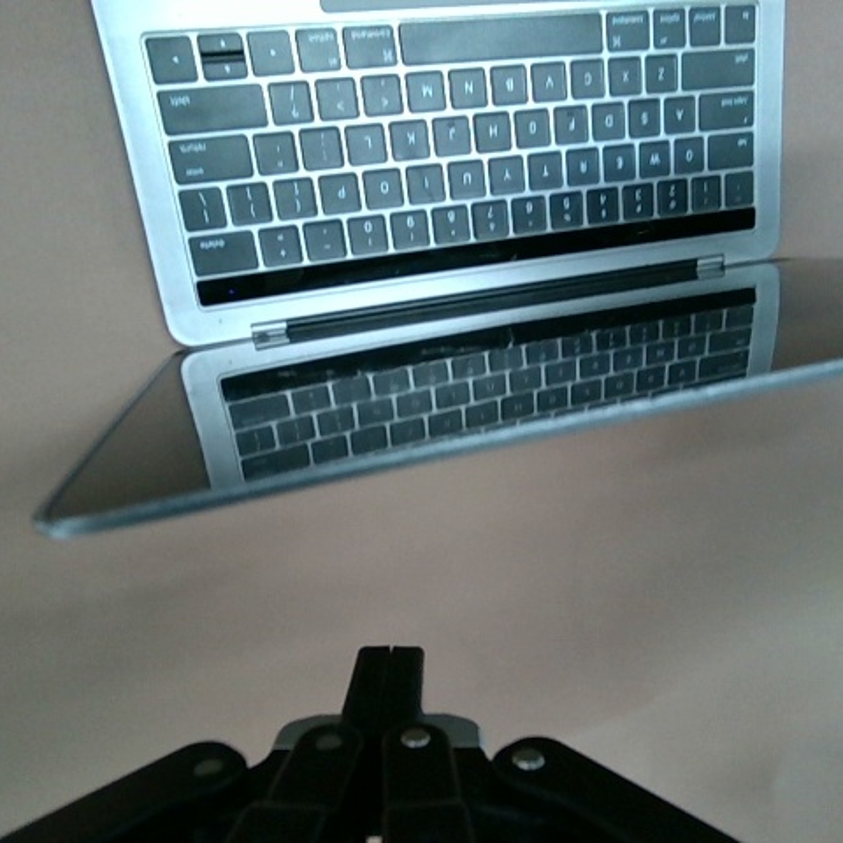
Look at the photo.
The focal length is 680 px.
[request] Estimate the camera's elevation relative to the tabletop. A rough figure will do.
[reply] The camera is at 31cm.
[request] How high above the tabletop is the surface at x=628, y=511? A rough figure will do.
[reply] Its height is 0cm.
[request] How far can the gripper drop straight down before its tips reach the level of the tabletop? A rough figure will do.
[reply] I'd estimate 17cm.
